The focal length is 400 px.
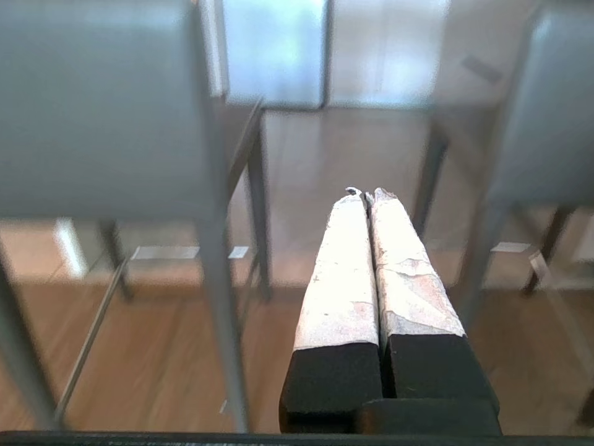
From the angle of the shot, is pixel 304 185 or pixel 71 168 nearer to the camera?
pixel 71 168

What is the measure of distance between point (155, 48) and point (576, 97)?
480 mm

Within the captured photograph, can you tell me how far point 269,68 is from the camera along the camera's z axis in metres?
2.426

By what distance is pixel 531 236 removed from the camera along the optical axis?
135.3cm

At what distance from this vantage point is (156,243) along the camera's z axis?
1328 millimetres

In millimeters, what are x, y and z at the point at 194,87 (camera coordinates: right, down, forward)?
(-101, -135, 411)

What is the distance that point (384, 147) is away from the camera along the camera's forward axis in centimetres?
206.7

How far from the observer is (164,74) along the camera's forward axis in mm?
406

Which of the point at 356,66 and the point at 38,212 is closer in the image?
the point at 38,212

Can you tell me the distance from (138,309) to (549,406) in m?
1.024

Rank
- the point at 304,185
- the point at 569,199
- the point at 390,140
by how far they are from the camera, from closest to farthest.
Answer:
the point at 569,199, the point at 304,185, the point at 390,140

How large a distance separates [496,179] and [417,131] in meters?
1.859

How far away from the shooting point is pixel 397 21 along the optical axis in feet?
7.578

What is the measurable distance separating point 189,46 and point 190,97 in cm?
4.9

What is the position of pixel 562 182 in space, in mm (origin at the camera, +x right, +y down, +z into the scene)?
(367, -56, 528)

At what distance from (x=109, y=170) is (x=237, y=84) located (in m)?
2.188

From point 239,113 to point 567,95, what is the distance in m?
0.524

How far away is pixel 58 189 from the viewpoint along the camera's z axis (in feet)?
1.585

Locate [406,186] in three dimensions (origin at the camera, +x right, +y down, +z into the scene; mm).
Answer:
(478, -159, 1720)

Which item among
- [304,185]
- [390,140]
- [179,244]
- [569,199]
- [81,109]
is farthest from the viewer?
[390,140]

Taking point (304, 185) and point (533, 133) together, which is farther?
point (304, 185)

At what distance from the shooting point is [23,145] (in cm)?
45.2

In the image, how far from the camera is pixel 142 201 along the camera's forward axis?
490mm
